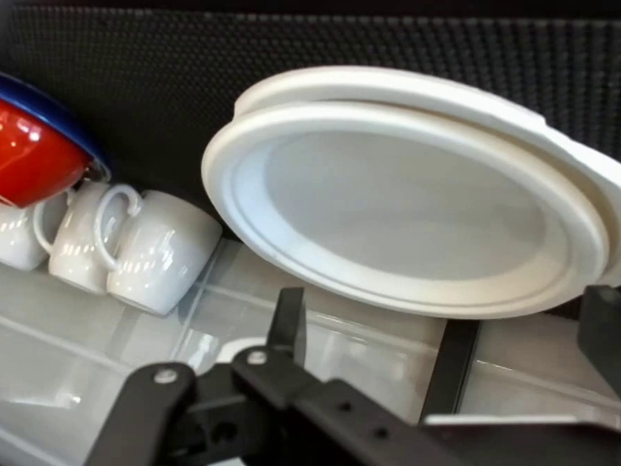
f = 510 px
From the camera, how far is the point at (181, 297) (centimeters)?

51.2 centimeters

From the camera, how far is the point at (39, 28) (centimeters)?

28.1 centimeters

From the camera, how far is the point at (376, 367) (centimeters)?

44.4 centimeters

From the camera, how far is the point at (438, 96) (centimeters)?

17.2 centimeters

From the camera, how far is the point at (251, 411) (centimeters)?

11.4 centimeters

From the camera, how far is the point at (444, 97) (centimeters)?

17.1 centimeters

